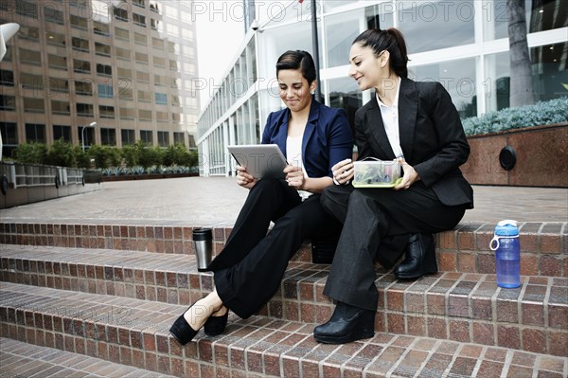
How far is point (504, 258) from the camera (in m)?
1.926
